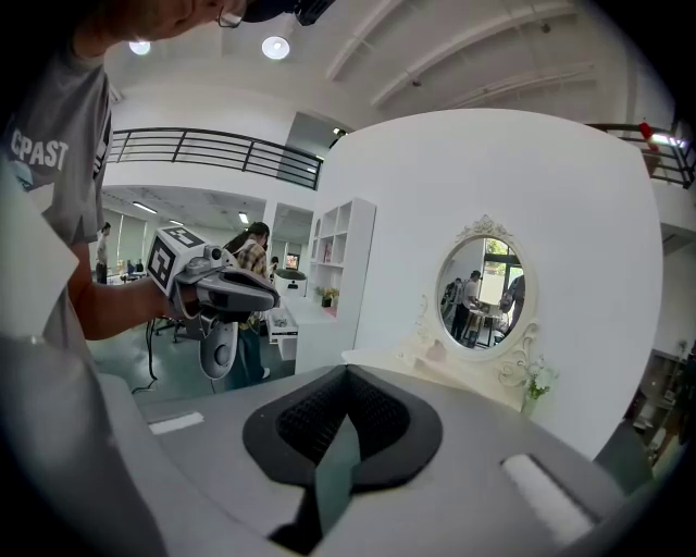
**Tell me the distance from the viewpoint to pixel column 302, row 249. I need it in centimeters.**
467.8cm from the camera.

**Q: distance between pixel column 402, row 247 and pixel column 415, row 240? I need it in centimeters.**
Just about 12.7cm.

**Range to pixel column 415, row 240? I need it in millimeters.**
The depth is 1097mm.

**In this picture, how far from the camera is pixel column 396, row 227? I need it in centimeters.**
128.1cm.

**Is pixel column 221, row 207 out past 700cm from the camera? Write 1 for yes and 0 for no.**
0

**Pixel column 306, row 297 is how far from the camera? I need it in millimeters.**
I'd say 2323mm.

